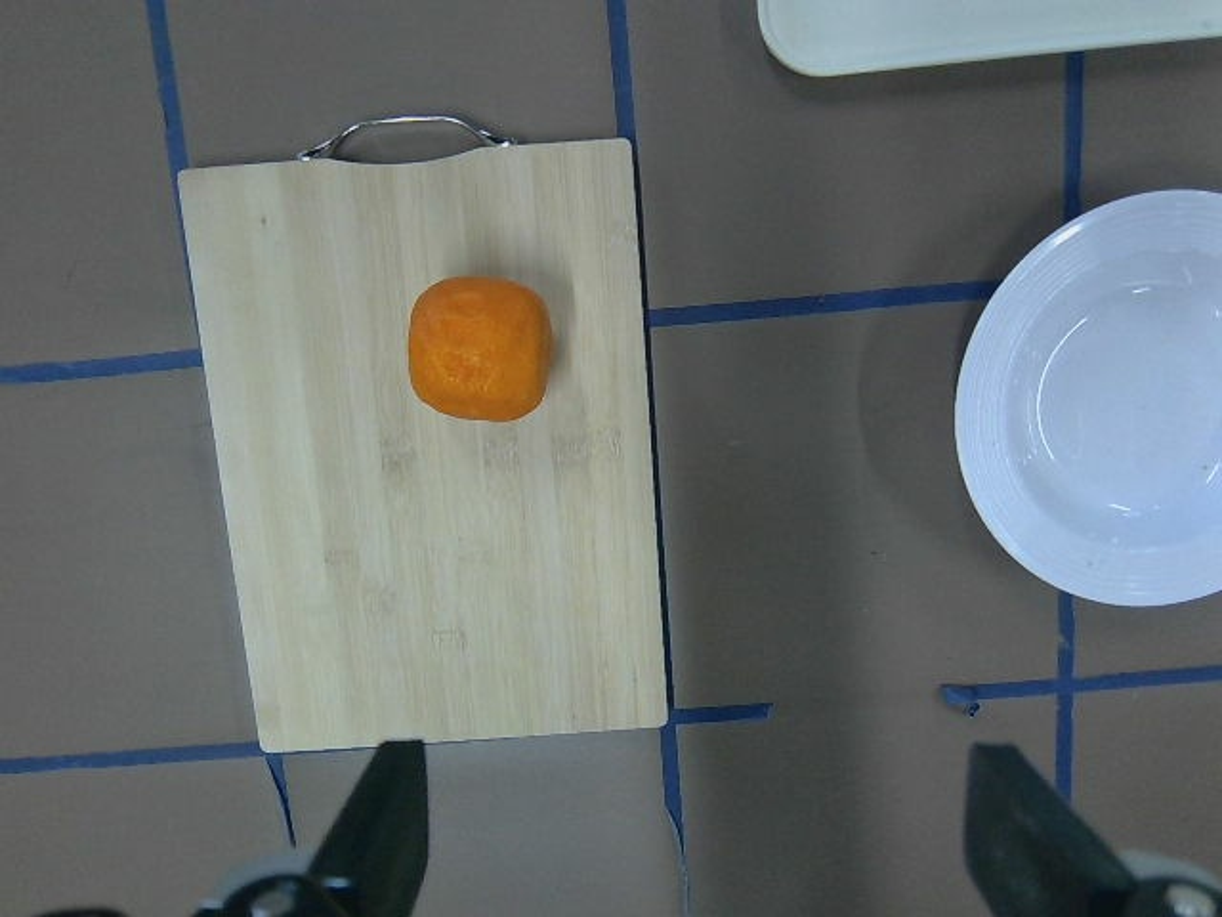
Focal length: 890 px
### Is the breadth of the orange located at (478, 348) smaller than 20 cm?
yes

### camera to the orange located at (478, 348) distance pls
Around 0.417 m.

